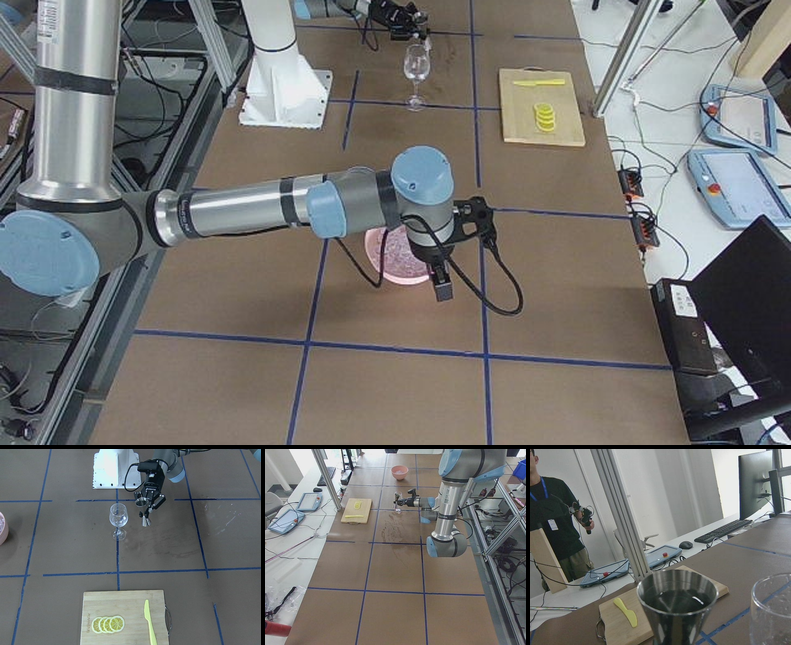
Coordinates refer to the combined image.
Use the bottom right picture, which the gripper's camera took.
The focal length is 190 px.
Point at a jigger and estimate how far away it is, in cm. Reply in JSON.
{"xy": [676, 620], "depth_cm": 15.1}
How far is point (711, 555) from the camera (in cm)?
76.3
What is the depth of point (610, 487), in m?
0.62
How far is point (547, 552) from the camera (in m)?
1.13
